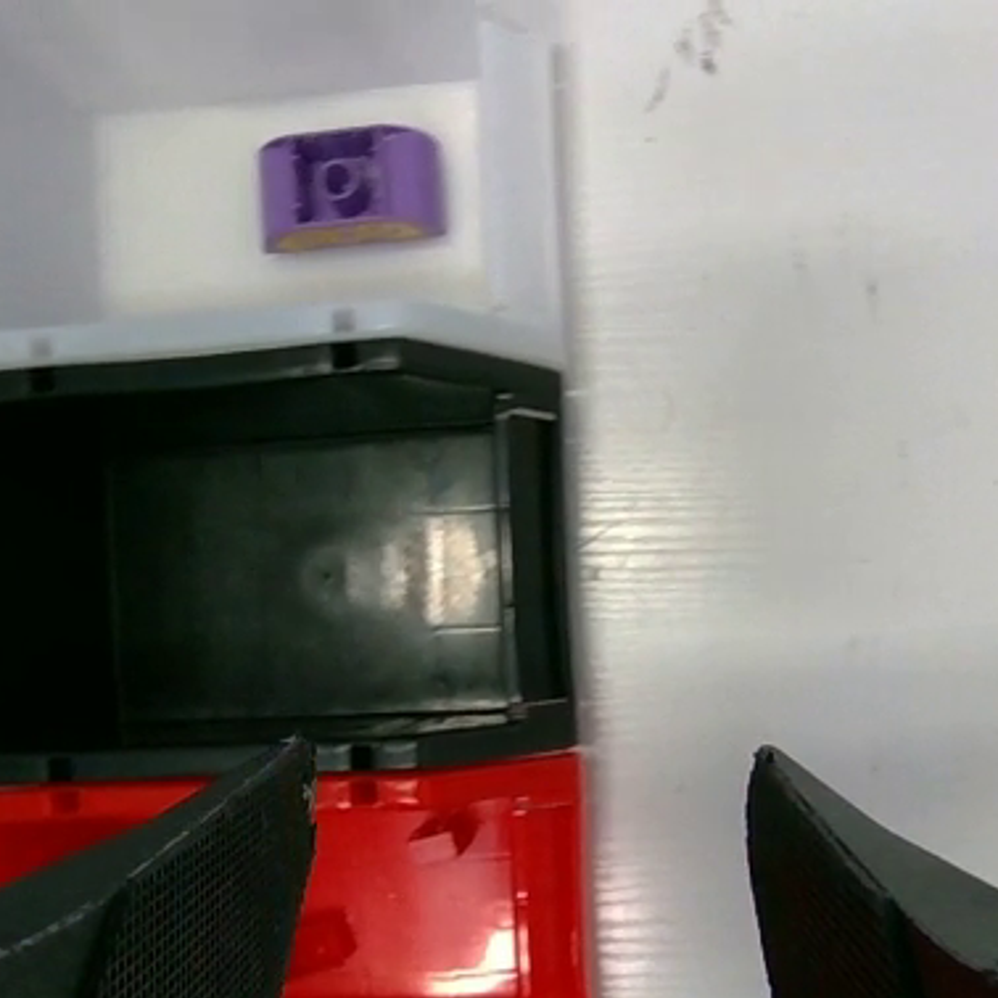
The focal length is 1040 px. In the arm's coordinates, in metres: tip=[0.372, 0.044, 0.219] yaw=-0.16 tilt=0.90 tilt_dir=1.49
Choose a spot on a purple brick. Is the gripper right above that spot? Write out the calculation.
Purple brick: pixel (349, 186)
Where the gripper would land: (618, 703)
Gap right in the image ≈ -0.088 m
Gap up in the image ≈ 0.171 m
Image right, in the arm's axes = (cos(yaw), sin(yaw)) = (cos(-0.16), sin(-0.16)) = (0.987, -0.159)
Image up, in the arm's axes = (-sin(yaw), cos(yaw)) = (0.159, 0.987)
Move = gap right · image right + gap up · image up = -0.088 · (0.987, -0.159) + 0.171 · (0.159, 0.987) = (-0.060, 0.183) m
New position = tip + move = (0.372, 0.044) + (-0.060, 0.183) = (0.312, 0.227) m
Distance to move = √((-0.060)² + 0.183²) = 0.193 m
Lined up (within 0.02 m)? 0.193 ≥ 0.02, so no
